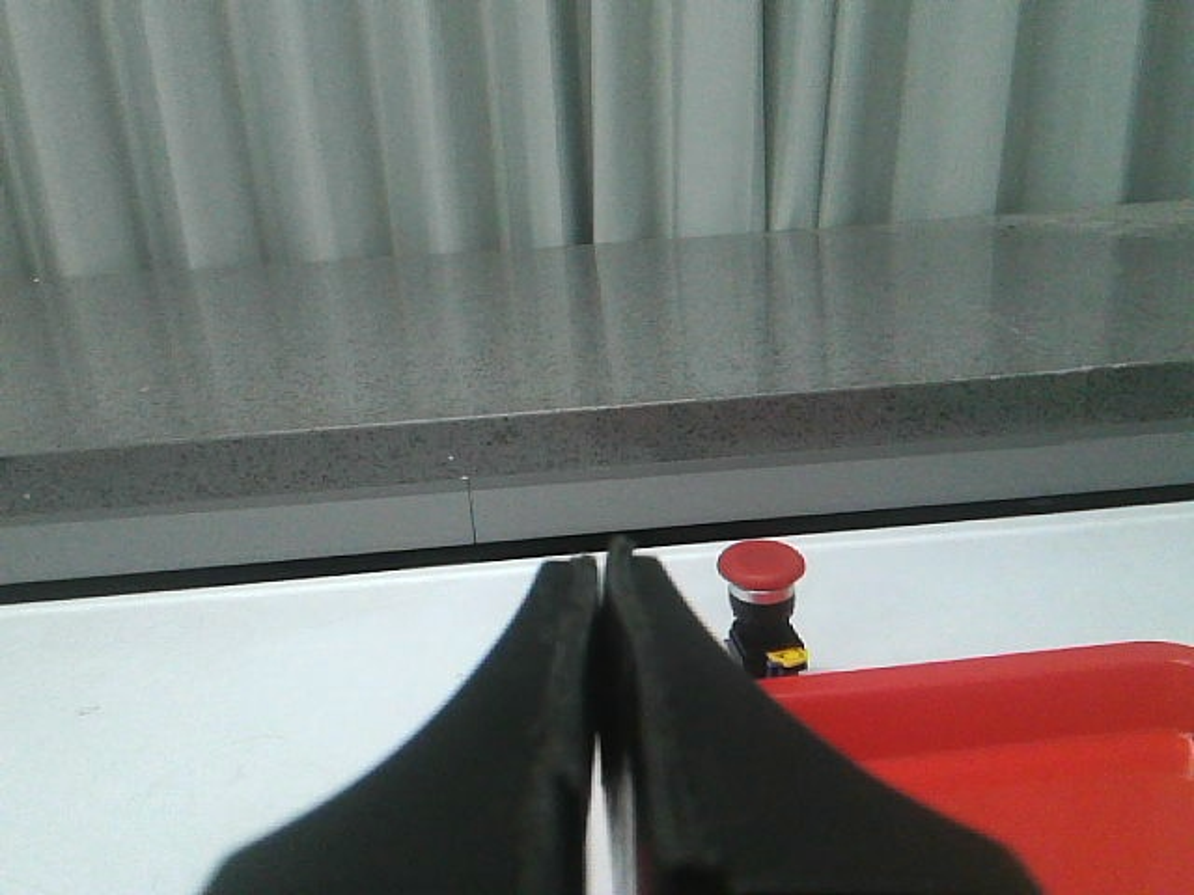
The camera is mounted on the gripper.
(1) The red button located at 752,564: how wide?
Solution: Maybe 3.7 cm.
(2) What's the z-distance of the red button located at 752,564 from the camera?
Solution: Close to 40.8 cm.
